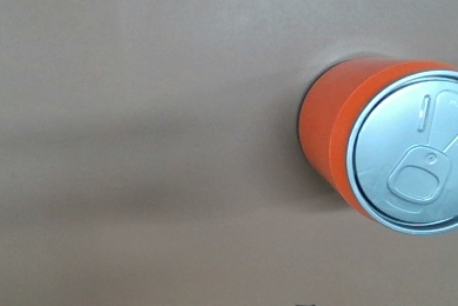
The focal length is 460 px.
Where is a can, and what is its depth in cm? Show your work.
Pixel: (412, 139)
Edge pixels: (369, 215), (444, 64)
Apparent span = sqrt((444 - 369)^2 + (215 - 64)^2) = 169 px
True span: about 16.3 cm
Depth = focal length * true span / apparent span = 460 * 16.3 / 169 = 44.4 cm
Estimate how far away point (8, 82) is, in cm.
64.8
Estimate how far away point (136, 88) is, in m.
0.64
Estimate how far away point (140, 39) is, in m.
0.63
